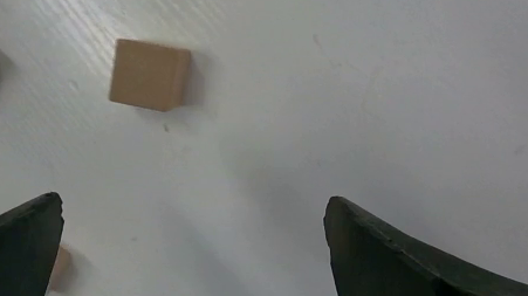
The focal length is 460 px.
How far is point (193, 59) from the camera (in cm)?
24.0
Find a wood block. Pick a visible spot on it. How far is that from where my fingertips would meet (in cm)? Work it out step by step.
Where the fingertips would meet: at (192, 205), depth ≈ 14.9 cm
Wood block: at (150, 74), depth ≈ 21.6 cm
Ahead = object depth - fingertip depth = 21.6 - 14.9 = 6.7 cm
Right of the fingertips ≈ -2.2 cm
Down from the fingertips ≈ -5.3 cm
Straight-line distance = √(ahead² + right² + down²) = √(6.7² + (-2.2)² + (-5.3)²) = 8.8 cm
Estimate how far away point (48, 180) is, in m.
0.268
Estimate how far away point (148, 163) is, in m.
0.255
